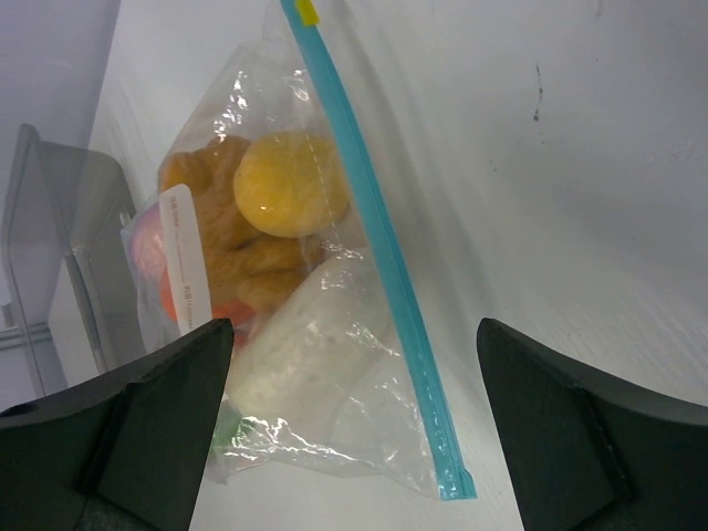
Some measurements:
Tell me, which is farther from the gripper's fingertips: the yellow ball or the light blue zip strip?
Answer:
The yellow ball
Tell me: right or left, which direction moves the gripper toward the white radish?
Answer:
Left
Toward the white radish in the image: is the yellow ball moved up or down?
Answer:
Down
